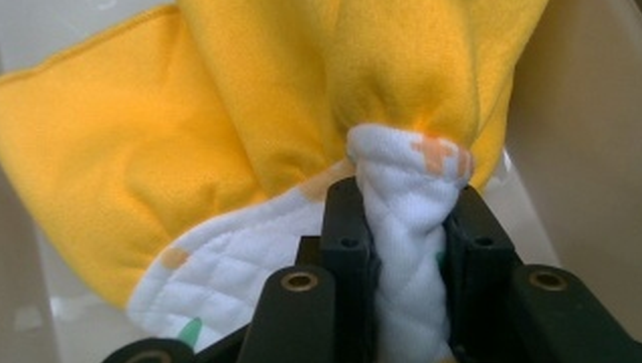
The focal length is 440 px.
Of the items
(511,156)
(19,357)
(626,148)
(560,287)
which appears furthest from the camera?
(511,156)

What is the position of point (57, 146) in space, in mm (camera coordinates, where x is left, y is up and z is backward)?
(71, 10, -124)

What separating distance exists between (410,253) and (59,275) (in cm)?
13.6

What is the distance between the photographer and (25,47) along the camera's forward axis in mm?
184

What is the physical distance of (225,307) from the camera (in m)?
0.113

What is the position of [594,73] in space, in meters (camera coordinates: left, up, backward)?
(-0.073, 0.029, -0.111)

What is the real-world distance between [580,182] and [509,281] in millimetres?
79

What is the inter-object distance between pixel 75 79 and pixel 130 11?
0.067m

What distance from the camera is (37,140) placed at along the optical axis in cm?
12.3

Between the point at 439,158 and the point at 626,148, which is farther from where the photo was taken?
the point at 626,148

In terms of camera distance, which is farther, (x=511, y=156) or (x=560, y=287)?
(x=511, y=156)

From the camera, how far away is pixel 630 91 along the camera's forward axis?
102mm

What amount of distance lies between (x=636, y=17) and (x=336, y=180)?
0.261ft

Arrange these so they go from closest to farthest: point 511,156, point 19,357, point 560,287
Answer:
1. point 560,287
2. point 19,357
3. point 511,156

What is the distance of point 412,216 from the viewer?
80 millimetres

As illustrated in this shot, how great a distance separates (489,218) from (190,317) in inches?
3.09

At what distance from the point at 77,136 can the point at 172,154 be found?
0.025 m

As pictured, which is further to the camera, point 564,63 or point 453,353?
point 564,63

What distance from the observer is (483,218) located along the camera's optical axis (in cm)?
8.2

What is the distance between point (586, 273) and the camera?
0.141 m

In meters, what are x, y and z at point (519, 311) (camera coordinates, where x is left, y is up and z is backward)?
(-0.031, -0.020, -0.065)

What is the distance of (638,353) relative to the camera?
0.170 feet

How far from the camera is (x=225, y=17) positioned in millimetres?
124
